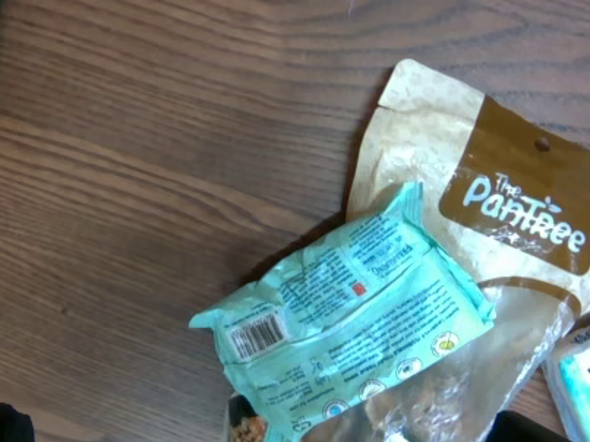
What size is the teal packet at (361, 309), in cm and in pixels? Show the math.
Physical span ≈ 11.5 cm
Endpoints: (235, 387), (448, 256)
Span in pixels = √((448 − 235)² + (387 − 256)²) = 250 px
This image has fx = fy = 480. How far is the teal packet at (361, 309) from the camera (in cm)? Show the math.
Depth = focal length × physical span ÷ span in pixels = 480 × 11.5 ÷ 250 = 22.1 cm
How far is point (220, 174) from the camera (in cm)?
25.7
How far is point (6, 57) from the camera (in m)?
0.261
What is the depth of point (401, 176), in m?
0.219
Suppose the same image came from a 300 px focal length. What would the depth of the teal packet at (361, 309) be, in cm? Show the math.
Depth = focal length × physical span ÷ span in pixels = 300 × 11.5 ÷ 250 = 13.8 cm
